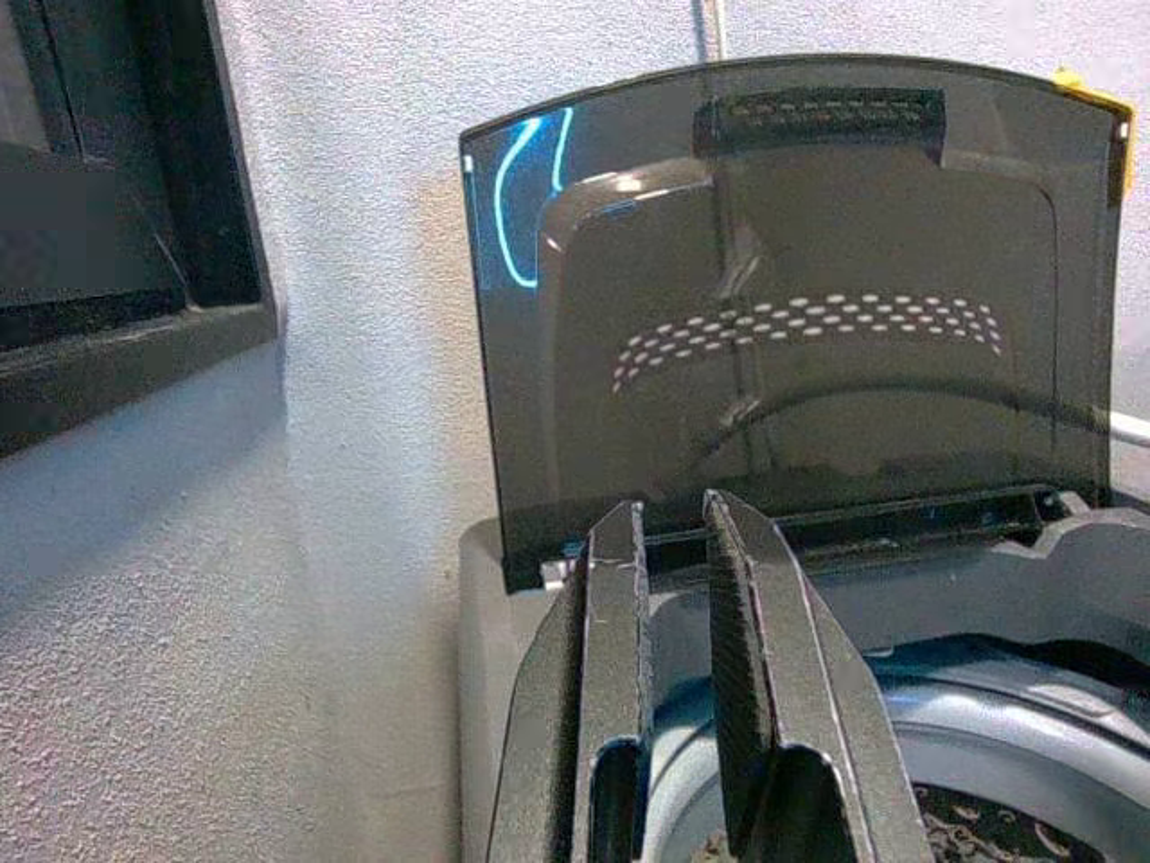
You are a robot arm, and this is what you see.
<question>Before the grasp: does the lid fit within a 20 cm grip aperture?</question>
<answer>nope</answer>
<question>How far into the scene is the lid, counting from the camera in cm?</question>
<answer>47.7 cm</answer>
